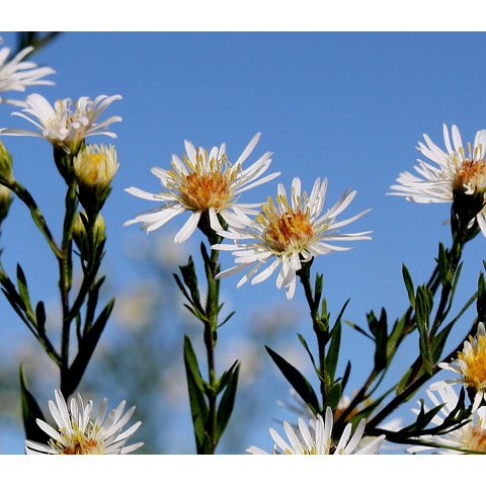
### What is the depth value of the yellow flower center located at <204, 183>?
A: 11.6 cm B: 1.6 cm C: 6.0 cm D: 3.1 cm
A: 11.6 cm

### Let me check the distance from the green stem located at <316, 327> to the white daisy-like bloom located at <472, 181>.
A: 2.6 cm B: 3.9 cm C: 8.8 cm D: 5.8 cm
A: 2.6 cm

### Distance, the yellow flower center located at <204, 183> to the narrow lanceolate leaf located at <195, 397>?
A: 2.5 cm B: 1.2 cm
A: 2.5 cm

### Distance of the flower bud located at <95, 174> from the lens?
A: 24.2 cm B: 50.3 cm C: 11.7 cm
C: 11.7 cm

